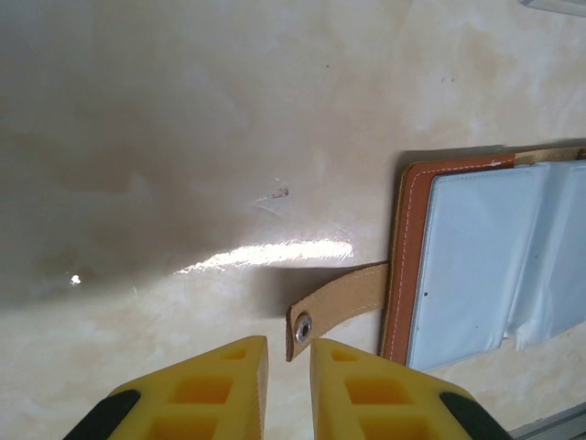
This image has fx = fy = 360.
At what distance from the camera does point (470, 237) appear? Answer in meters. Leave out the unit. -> 0.147
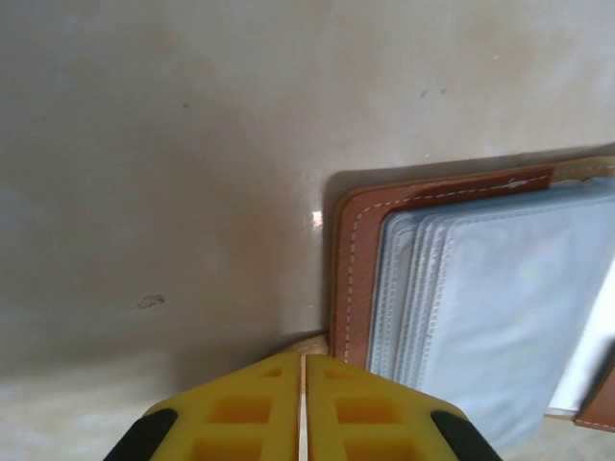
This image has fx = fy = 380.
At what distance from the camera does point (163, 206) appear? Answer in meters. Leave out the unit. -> 0.073
